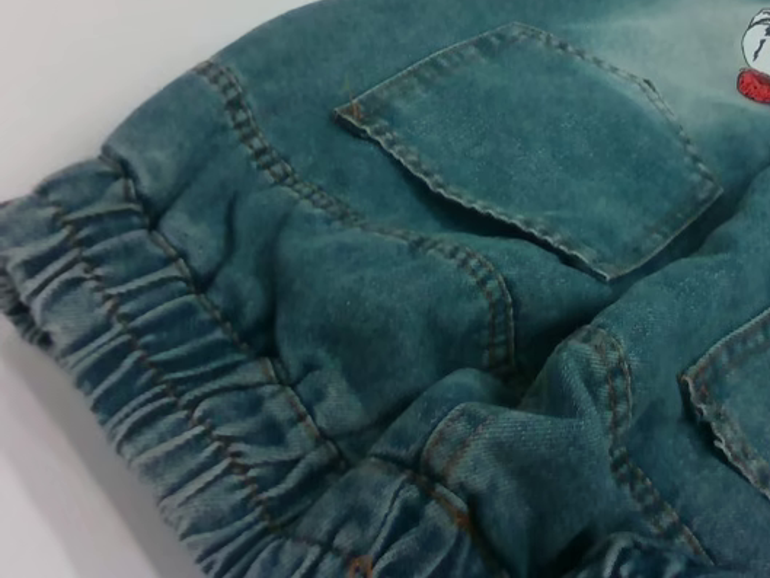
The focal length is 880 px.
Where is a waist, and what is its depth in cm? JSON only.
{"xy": [147, 332], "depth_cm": 23.2}
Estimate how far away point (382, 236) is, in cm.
27.0
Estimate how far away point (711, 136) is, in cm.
36.1
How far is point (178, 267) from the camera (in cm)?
24.4
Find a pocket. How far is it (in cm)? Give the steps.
Pixel: (539, 141)
Edge pixels: (407, 68), (695, 219)
Size in pixels = sqrt((695 - 407)^2 + (219 - 68)^2) = 325 px
Real size: about 12.0 cm
Distance = focal length * real size / size in pixels = 880 * 12.0 / 325 = 32.5 cm
